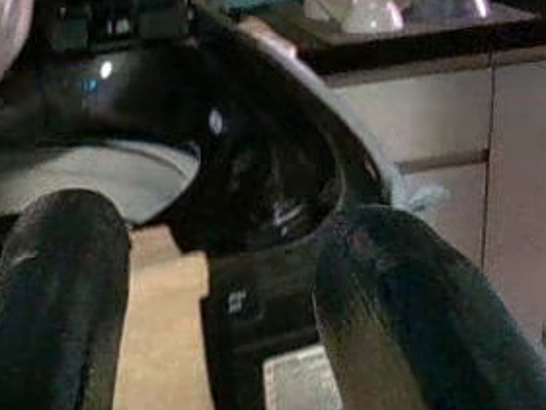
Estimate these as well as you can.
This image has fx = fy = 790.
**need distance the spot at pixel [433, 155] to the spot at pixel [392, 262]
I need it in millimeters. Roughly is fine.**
1017 mm

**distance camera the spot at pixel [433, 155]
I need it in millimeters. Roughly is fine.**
1081 mm

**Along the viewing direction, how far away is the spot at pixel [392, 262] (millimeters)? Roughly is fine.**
85 mm

